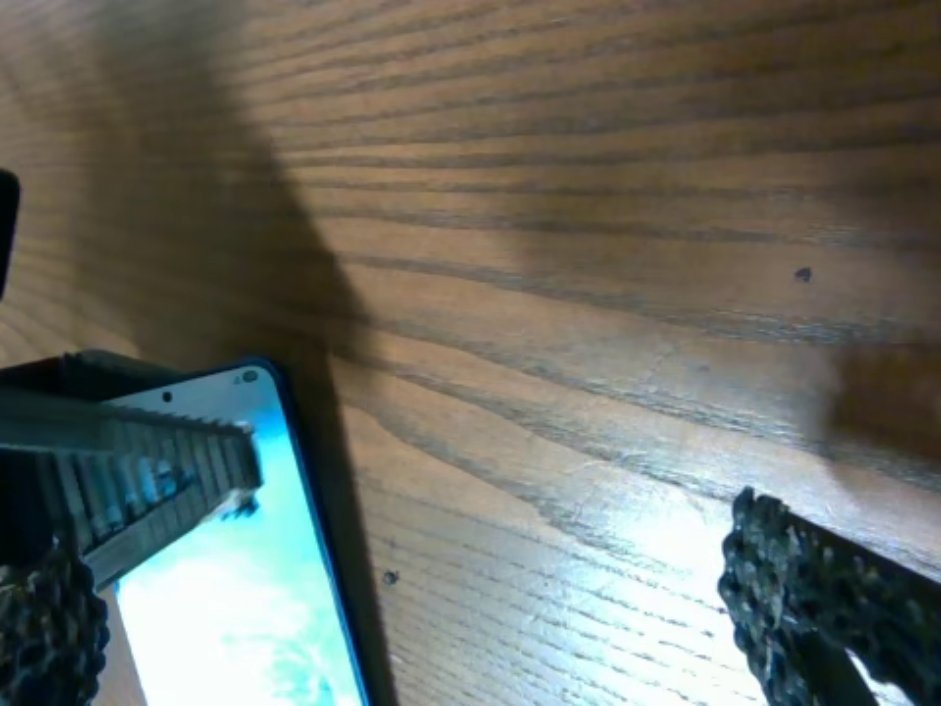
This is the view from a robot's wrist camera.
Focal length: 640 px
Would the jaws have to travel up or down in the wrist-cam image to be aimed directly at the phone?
Down
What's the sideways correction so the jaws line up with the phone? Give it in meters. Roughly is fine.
Left: 0.05 m
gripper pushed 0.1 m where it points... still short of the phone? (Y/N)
N
